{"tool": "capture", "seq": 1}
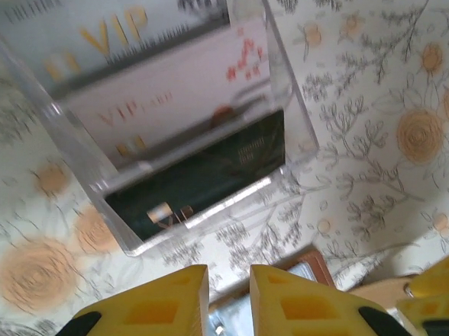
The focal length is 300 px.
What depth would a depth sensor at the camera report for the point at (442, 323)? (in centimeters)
12.6
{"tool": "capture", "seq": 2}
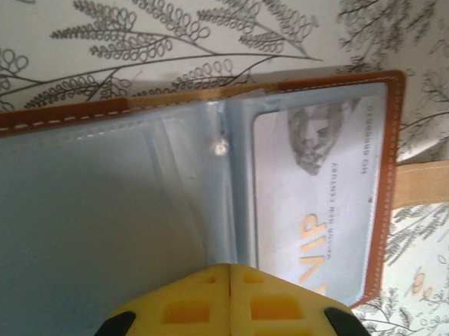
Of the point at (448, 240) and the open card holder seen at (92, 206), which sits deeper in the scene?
point at (448, 240)
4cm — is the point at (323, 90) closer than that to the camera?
nope
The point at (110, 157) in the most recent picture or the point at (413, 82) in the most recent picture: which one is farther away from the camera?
point at (413, 82) in the most recent picture
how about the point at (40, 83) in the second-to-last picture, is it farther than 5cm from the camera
yep
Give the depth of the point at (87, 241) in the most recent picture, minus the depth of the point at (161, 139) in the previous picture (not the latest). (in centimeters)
-6.6
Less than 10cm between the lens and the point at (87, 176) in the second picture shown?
yep
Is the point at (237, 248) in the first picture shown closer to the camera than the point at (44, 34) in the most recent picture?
nope
